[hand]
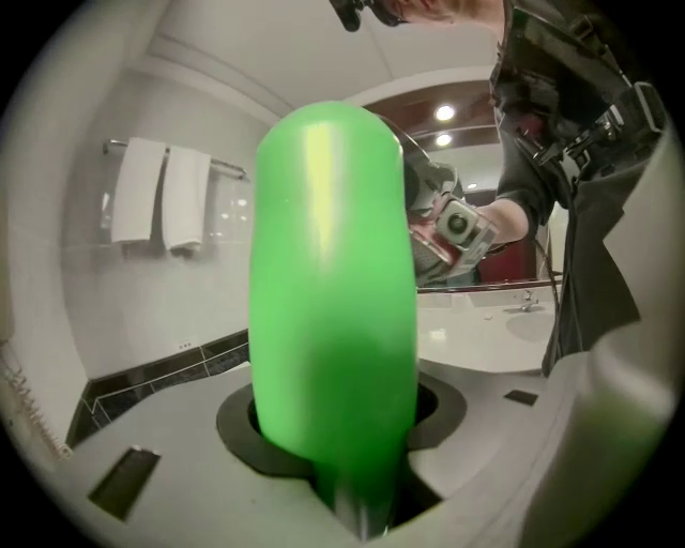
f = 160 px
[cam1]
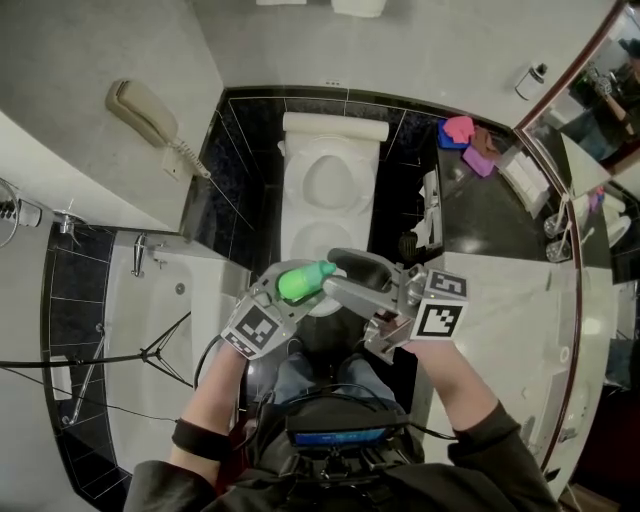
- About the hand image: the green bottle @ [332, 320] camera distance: 5 centimetres
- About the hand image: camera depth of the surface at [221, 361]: 53 centimetres
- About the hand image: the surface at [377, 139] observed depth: 6 centimetres
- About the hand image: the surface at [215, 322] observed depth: 54 centimetres
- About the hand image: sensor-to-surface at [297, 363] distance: 5 centimetres
